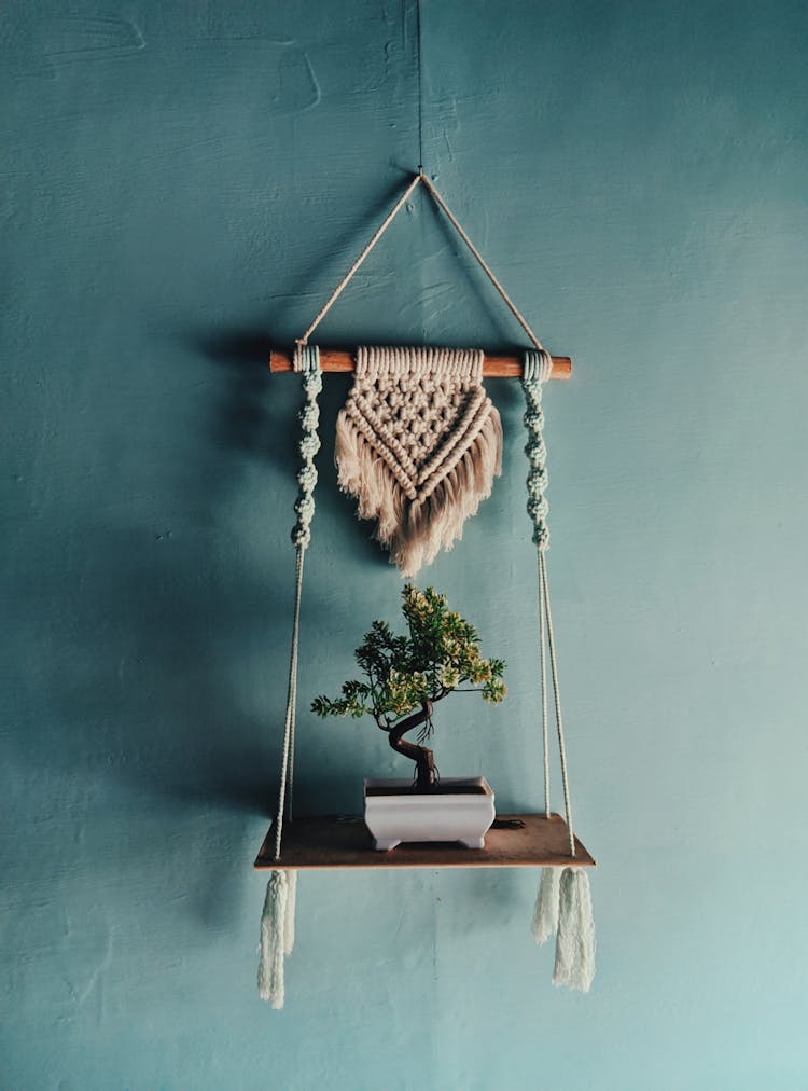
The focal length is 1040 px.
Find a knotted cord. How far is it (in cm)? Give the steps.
Location: (540, 536)
Opposite edges: (531, 353), (570, 854)
Span in the image = √((570 - 531)² + (854 - 353)²) = 503 px
Real span ≈ 60.3 cm
Distance = focal length × real span / span in the image = 1040 × 60.3 / 503 = 124.7 cm
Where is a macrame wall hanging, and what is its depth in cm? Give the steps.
Location: (426, 511)
Opposite edges: (419, 170), (556, 982)
Span in the image = √((556 - 419)² + (982 - 170)²) = 823 px
Real span ≈ 97.6 cm
Distance = focal length × real span / span in the image = 1040 × 97.6 / 823 = 123.3 cm
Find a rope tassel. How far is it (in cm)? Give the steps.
Location: (276, 935)
Opposite edges: (275, 1009), (282, 871)
Span in the image = √((282 - 275)² + (1009 - 871)²) = 138 px
Real span ≈ 15.4 cm
Distance = focal length × real span / span in the image = 1040 × 15.4 / 138 = 116.1 cm
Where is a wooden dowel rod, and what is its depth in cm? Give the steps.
Location: (487, 363)
Opposite edges: (269, 359), (570, 368)
Span in the image = √((570 - 269)² + (368 - 359)²) = 301 px
Real span ≈ 36.2 cm
Distance = focal length × real span / span in the image = 1040 × 36.2 / 301 = 125.1 cm
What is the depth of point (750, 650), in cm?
132.3
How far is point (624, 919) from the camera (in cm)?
129.1
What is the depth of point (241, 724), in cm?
125.6
